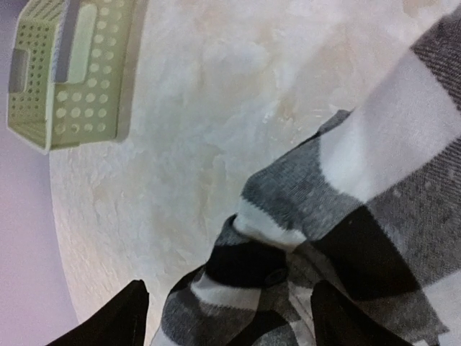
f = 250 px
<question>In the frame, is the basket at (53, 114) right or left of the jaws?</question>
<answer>Left</answer>
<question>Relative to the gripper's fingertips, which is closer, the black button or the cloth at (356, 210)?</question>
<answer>The black button</answer>
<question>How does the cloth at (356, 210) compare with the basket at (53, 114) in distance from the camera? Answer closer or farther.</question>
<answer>Closer</answer>
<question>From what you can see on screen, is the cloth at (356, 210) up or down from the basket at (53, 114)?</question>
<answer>Down</answer>
